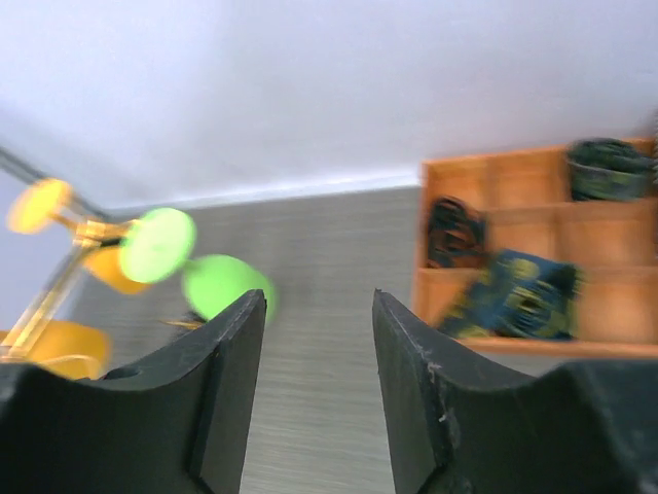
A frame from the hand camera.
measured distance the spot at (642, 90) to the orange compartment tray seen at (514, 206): 7.2 inches.
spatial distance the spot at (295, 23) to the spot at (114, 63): 10.2 inches.
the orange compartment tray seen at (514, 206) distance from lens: 21.5 inches.
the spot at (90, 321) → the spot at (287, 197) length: 17.4 inches.
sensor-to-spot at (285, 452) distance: 20.4 inches.
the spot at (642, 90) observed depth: 17.7 inches.
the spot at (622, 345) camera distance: 15.6 inches.
